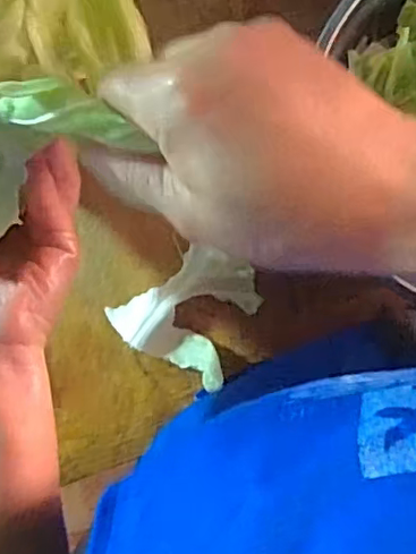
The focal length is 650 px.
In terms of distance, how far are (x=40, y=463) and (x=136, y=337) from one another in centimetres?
13.3

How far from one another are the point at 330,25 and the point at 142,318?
23.0 cm

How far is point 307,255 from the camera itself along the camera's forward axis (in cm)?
21.4

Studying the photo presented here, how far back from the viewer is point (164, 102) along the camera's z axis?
0.20 metres

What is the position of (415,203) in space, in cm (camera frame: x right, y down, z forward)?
(6.3, -2.3, 19.9)

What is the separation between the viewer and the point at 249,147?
0.644 feet

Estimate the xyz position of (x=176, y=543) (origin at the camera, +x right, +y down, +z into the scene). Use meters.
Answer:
(-0.010, 0.083, 0.220)

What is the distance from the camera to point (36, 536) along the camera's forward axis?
0.33 meters

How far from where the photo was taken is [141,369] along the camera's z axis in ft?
1.52

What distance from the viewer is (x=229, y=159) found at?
7.75 inches

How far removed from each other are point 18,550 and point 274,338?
0.21 meters

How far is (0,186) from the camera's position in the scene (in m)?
0.28

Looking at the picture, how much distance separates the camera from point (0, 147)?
0.839ft

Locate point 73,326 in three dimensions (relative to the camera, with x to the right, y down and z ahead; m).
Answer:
(-0.096, 0.033, 0.466)

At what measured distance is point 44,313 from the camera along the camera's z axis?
1.072ft

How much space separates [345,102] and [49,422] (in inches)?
8.67
